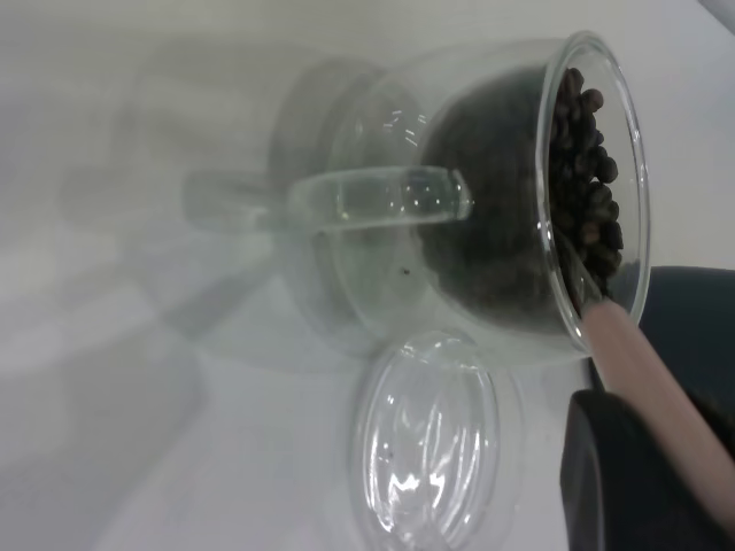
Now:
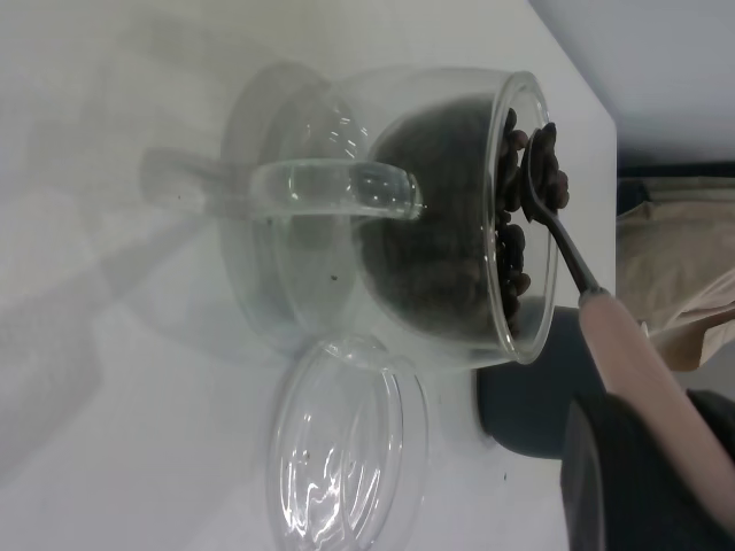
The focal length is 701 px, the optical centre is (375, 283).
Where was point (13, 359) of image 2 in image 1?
[73, 403]
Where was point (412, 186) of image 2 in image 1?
[456, 185]
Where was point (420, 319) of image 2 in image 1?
[487, 318]
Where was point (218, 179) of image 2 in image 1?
[268, 193]
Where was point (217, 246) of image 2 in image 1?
[273, 260]
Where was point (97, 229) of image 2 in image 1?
[145, 264]
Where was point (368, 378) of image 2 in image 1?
[452, 370]
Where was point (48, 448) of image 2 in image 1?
[119, 483]
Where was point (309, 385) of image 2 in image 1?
[387, 385]
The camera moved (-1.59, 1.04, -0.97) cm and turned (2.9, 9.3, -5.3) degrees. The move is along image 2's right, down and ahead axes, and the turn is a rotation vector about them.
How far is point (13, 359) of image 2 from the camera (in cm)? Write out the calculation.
In image 1: (73, 403)
Lens distortion: small
Without the rotation = (73, 403) rotated by (-2.9, -9.3, 5.3) degrees = (-90, 416)
Disparity in x = -90 − 13 = -103 px
Pixels from centre = -90 − 375 = -465 px
Depth = (focal length × move right − pixels from centre × move ahead) / disparity = (701 × (-1.59) − (-465) × (-0.97)) / (-103) = (-1114.59 − 451.05) / (-103) = -1565.64 / (-103) = 15.2 cm
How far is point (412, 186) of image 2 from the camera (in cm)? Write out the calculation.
In image 1: (456, 185)
Lens distortion: small
Without the rotation = (456, 185) rotated by (-2.9, -9.3, 5.3) degrees = (349, 224)
Disparity in x = 349 − 412 = -63 px
Pixels from centre = 349 − 375 = -26 px
Depth = (focal length × move right − pixels from centre × move ahead) / disparity = (701 × (-1.59) − (-26) × (-0.97)) / (-63) = (-1114.59 − 25.22) / (-63) = -1139.81 / (-63) = 18.1 cm
